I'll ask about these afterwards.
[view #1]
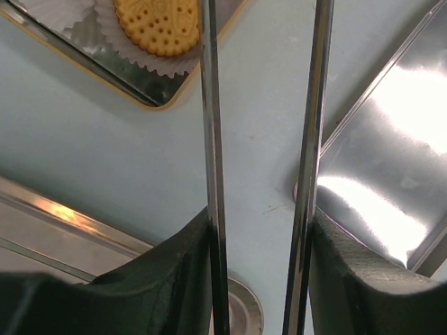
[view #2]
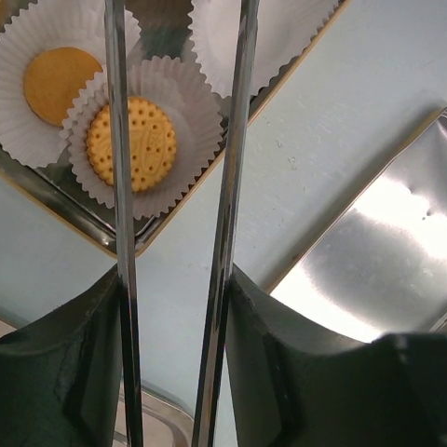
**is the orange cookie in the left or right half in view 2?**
left

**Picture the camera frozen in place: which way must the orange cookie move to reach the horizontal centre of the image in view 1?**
right

